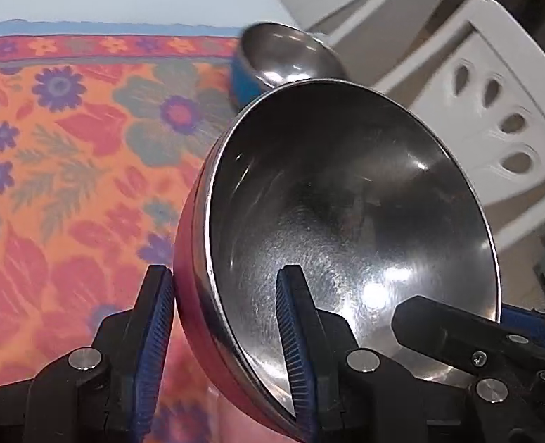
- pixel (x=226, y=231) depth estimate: 13.8 cm
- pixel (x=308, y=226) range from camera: 16.7 cm
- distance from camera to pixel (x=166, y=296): 10.8 cm
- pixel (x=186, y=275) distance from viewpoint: 10.5 cm
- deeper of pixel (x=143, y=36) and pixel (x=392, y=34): pixel (x=392, y=34)
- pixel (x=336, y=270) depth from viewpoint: 17.1 cm
